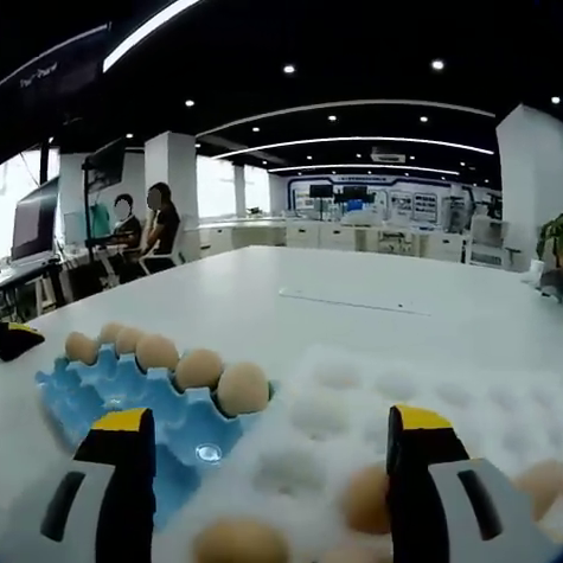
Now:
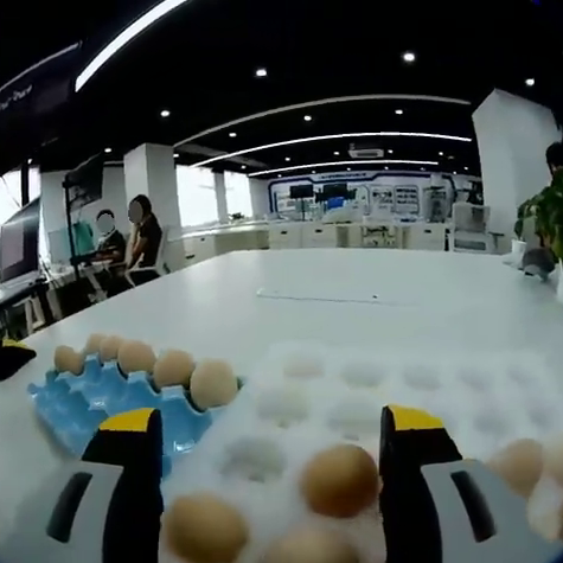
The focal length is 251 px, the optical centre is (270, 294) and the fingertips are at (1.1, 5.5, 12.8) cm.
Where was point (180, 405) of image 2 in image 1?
[207, 410]
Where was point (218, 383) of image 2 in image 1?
[249, 388]
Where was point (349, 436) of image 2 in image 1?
[382, 451]
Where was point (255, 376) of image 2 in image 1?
[288, 383]
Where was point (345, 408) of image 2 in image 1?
[380, 421]
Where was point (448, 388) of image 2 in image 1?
[476, 404]
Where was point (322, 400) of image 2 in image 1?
[358, 412]
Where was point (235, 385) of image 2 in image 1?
[266, 391]
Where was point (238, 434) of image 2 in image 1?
[273, 446]
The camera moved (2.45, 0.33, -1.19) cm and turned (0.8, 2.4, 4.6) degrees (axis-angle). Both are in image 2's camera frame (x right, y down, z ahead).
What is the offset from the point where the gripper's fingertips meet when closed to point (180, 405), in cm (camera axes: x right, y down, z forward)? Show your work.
Same point in image 1: (207, 410)
Lens distortion: too large to triangulate
Depth by eye ≈ 17.3 cm
Right of the camera ≈ -7.0 cm
Down from the camera ≈ 8.7 cm
Offset = (right, down, depth) - fingertips = (-7.0, 8.7, 17.3) - (1.1, 5.5, 12.8) = (-8.1, 3.2, 4.5) cm
Between the fingers? no
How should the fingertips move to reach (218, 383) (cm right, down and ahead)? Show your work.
Same point in image 1: (249, 388)
Lens distortion: too large to triangulate
Depth by eye ≈ 18.4 cm
Right of the camera ≈ -4.0 cm
Down from the camera ≈ 7.0 cm
Offset = (right, down, depth) - fingertips = (-4.0, 7.0, 18.4) - (1.1, 5.5, 12.8) = (-5.1, 1.5, 5.6) cm
Between the fingers? no
